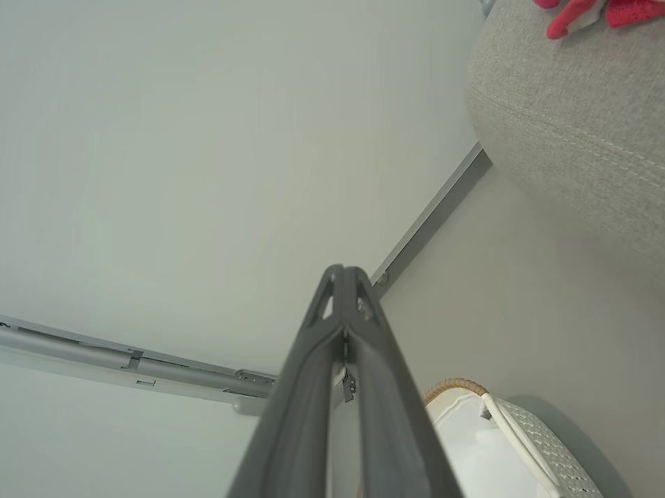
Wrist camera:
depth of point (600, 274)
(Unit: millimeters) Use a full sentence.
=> Along the camera's viewing axis, point (600, 274) is 456 millimeters out.
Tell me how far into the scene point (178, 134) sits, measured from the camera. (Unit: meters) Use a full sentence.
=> Point (178, 134) is at a depth of 0.56 meters.
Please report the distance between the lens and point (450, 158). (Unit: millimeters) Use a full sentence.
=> Point (450, 158) lies at roughly 664 millimeters from the camera.
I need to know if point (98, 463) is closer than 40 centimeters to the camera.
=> No
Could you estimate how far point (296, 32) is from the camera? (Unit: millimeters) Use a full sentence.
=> From the viewpoint of this photo, point (296, 32) is 508 millimeters away.
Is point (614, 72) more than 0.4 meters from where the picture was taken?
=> No
